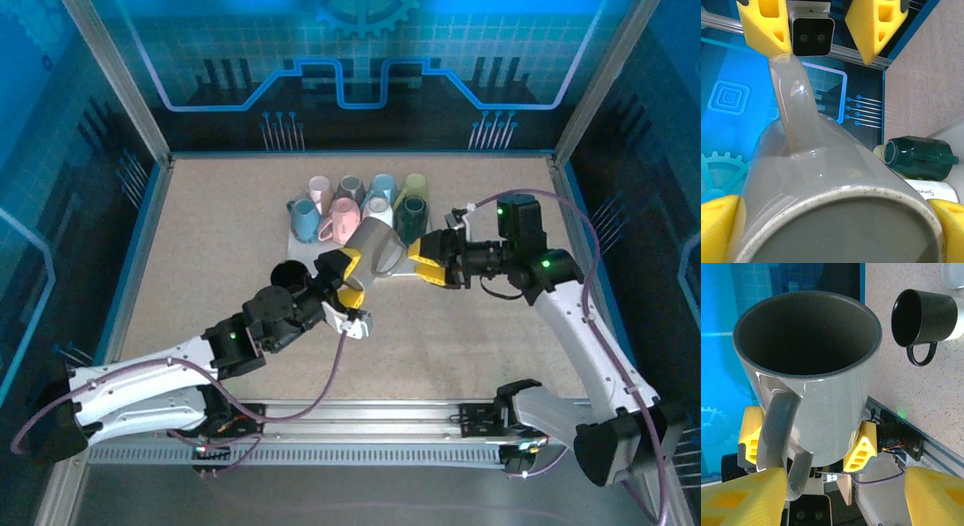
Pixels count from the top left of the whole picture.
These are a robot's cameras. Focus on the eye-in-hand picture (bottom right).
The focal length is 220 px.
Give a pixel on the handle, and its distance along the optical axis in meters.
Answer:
(774, 433), 0.093 meters

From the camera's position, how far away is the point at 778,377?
0.098 m

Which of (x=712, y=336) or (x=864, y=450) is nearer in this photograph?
(x=864, y=450)

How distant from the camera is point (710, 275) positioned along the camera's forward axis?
63.2cm

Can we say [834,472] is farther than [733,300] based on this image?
No

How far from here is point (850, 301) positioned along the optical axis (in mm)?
136

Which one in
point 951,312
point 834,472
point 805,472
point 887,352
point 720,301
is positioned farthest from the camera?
point 720,301

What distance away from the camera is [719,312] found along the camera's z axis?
66.3 centimetres

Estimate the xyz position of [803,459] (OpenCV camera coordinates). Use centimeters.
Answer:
(-2.0, 4.5, 14.8)

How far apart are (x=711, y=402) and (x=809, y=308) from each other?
0.702 metres

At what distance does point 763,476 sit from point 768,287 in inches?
28.47

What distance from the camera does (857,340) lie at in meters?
0.148

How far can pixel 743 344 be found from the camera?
4.67 inches

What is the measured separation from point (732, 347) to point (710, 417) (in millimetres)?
249

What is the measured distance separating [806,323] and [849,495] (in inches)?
41.50

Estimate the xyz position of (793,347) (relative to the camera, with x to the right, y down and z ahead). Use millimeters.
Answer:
(-29, -36, 163)

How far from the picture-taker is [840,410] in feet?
0.397

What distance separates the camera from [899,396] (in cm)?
56.9
